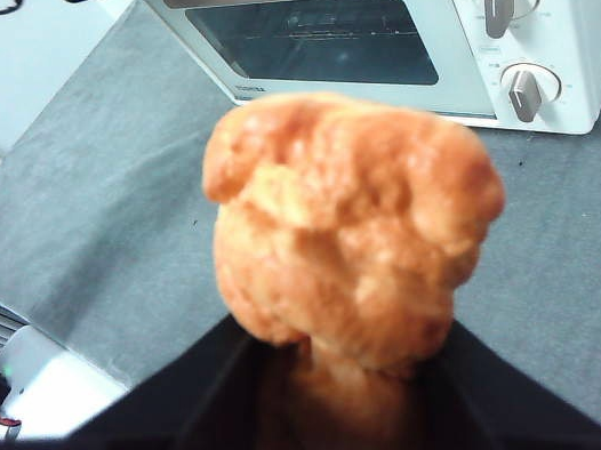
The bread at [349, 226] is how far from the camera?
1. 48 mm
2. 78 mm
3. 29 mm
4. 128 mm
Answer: 2.
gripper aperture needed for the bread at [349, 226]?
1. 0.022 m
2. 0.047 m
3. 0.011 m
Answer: 2.
